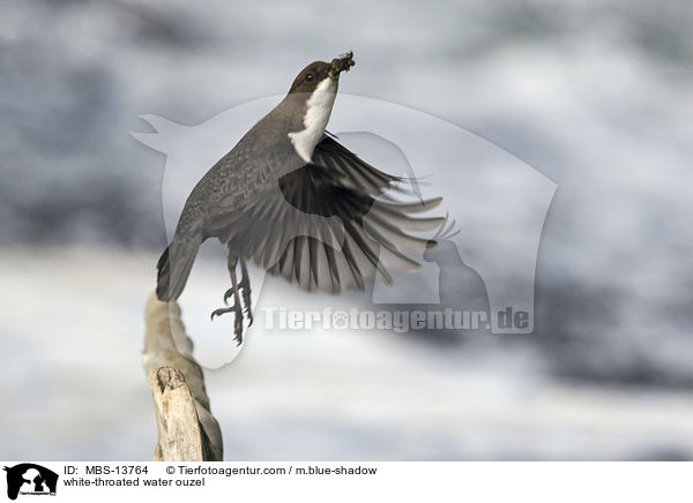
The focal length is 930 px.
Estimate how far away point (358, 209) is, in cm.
55.8
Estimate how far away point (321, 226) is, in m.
0.557
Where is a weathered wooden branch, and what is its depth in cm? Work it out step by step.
Position in the image: (177, 389)
Edge pixels: (153, 293), (194, 460)
Span in pixels = √((194 - 153)² + (460 - 293)²) = 172 px
Real span ≈ 10.3 cm
Distance = focal length · real span / span in pixels = 930 · 10.3 / 172 = 55.7 cm
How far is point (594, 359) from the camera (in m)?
0.572
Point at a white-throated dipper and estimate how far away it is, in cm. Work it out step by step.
Position in the image: (297, 204)
Edge pixels: (158, 262), (396, 177)
Span in pixels = √((396 - 158)² + (262 - 177)²) = 253 px
Real span ≈ 15.0 cm
Distance = focal length · real span / span in pixels = 930 · 15.0 / 253 = 55.1 cm
